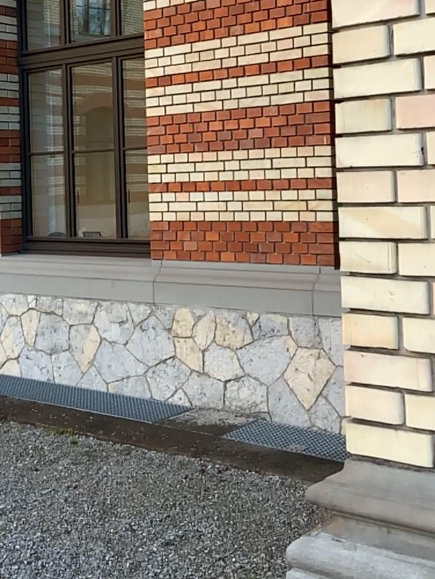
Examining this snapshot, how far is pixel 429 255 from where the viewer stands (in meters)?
1.81

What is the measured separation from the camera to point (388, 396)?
1895 millimetres

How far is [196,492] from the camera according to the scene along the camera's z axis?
4969 mm

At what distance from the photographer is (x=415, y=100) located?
178cm

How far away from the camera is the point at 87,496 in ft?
16.1

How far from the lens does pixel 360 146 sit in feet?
6.12
